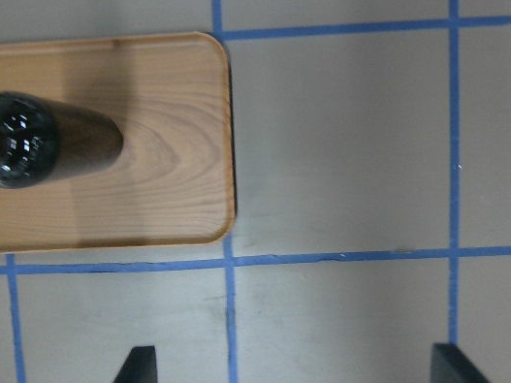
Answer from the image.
* **TCP correction for the tray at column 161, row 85:** Left by 11.2 cm, then up by 13.8 cm.
* **the bottle lateral side vs the fingertips:** Left.
* **the tray along-axis offset from the jaw tips:** 32.7 cm.
* **TCP approach offset of the bottle:** 16.3 cm.
